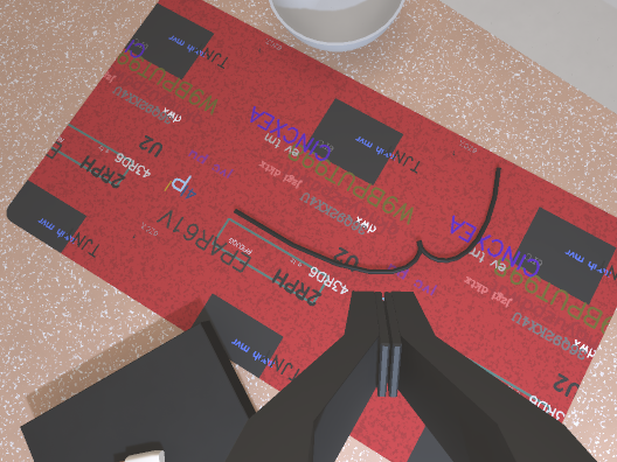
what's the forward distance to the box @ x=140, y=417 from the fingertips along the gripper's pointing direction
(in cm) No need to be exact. 12 cm
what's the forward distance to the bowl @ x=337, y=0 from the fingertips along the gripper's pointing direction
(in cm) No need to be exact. 36 cm
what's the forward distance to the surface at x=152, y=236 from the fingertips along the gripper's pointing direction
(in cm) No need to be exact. 23 cm
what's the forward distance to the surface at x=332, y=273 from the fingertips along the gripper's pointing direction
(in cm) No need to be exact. 21 cm
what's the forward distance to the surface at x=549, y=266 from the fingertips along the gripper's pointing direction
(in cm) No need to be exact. 21 cm
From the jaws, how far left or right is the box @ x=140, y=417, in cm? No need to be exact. 20 cm to the left
